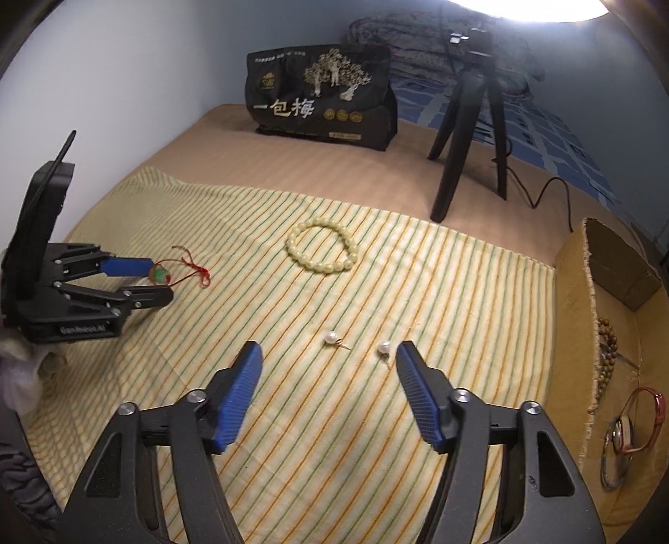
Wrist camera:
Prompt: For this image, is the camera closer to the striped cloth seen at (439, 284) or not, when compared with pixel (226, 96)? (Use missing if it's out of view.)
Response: yes

